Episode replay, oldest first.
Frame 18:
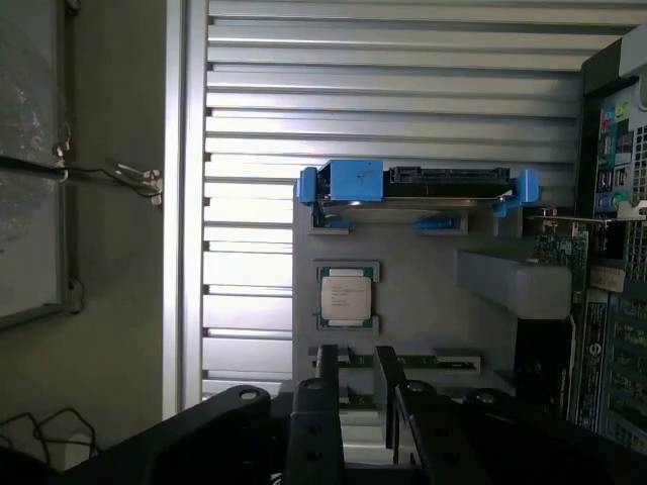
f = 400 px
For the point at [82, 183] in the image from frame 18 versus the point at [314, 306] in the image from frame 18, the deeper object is the point at [82, 183] in the image from frame 18.
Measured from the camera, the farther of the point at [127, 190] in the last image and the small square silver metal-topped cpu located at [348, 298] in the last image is the point at [127, 190] in the last image.
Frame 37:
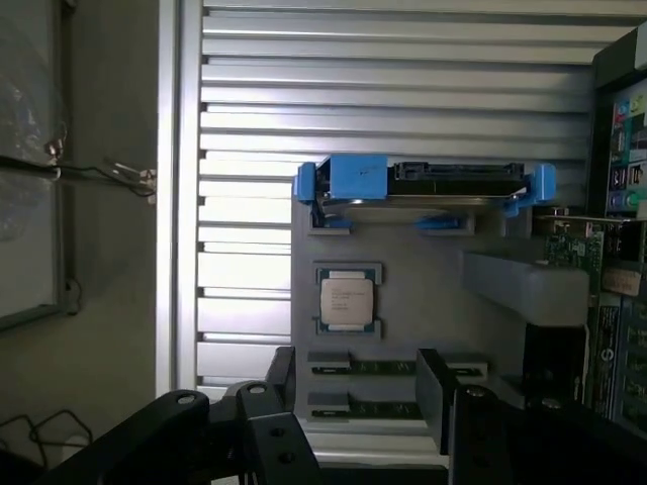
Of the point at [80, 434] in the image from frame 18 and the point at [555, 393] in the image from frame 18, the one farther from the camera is the point at [80, 434] in the image from frame 18.
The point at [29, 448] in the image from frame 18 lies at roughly 124.1cm from the camera.
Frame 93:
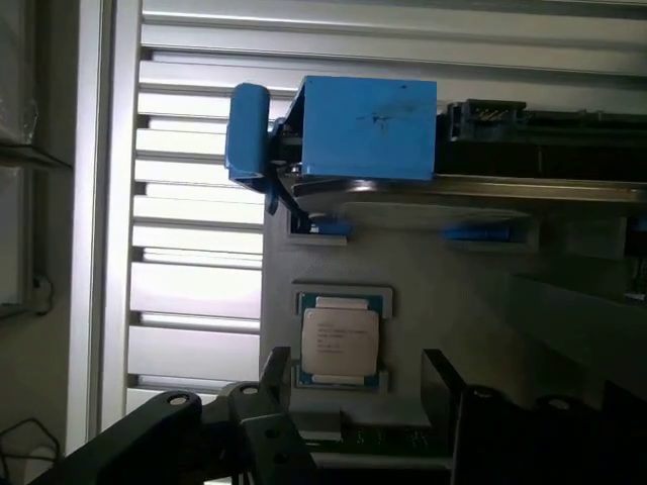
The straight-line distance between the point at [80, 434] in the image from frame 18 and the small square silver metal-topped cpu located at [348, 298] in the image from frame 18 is 129.8cm.
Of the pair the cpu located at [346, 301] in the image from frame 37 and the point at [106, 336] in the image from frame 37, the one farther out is the point at [106, 336] in the image from frame 37.
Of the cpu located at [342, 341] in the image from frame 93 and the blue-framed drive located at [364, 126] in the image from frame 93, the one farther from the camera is the cpu.
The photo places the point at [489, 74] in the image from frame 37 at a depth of 33.1cm.
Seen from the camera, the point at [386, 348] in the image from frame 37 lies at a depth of 33.6cm.
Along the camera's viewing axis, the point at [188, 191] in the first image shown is 35.8cm out.
